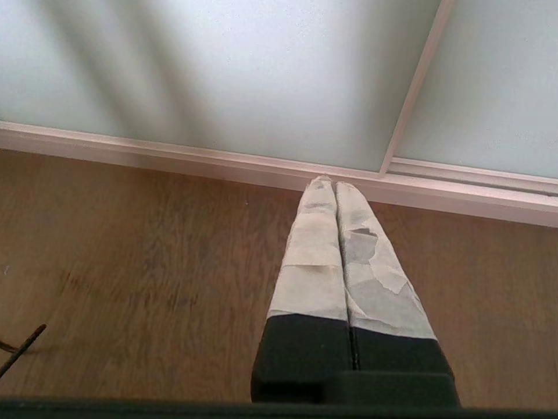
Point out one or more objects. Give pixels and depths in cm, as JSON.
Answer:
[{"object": "wooden floor", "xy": [98, 262], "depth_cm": 77.4}, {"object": "bottom track", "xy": [505, 201], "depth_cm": 73.1}]

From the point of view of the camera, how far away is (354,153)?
27.43 inches

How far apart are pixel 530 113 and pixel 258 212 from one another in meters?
0.526

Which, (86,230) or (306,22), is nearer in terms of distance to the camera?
(306,22)

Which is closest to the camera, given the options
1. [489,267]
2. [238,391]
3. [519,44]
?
[519,44]

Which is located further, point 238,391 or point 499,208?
point 499,208

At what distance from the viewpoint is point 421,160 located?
67.8cm

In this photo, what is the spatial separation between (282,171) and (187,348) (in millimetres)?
394

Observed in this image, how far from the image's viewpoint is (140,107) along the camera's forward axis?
707 millimetres

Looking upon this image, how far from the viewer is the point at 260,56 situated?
0.544 m

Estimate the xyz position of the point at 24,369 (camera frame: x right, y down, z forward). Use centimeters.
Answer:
(-46.3, 29.0, 68.7)

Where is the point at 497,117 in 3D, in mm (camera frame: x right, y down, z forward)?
(331, -140, 547)

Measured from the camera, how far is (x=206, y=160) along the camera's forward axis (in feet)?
2.647

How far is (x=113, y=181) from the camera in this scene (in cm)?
85.7

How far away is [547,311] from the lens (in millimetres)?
714

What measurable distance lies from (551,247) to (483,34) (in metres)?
0.561

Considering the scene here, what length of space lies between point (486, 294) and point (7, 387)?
0.904 m

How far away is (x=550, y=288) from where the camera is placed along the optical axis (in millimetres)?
733
